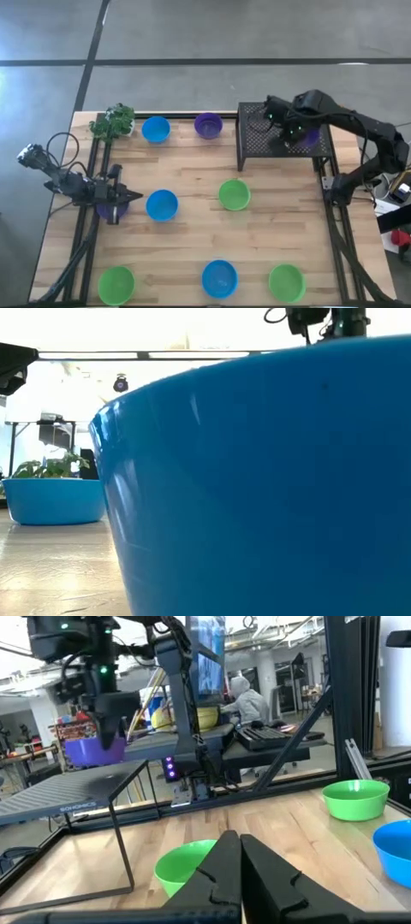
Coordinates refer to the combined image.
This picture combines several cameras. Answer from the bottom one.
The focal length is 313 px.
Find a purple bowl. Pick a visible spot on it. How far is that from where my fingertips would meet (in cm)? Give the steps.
Where the fingertips would meet: at (243, 846), depth ≈ 11.0 cm
Purple bowl: at (91, 748), depth ≈ 55.5 cm
Ahead = object depth - fingertip depth = 55.5 - 11.0 = 44.5 cm
Right of the fingertips ≈ -22.8 cm
Down from the fingertips ≈ -9.7 cm
Straight-line distance = √(ahead² + right² + down²) = √(44.5² + (-22.8)² + (-9.7)²) = 50.9 cm
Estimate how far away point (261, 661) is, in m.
3.826
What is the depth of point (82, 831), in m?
0.771
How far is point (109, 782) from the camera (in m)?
0.532
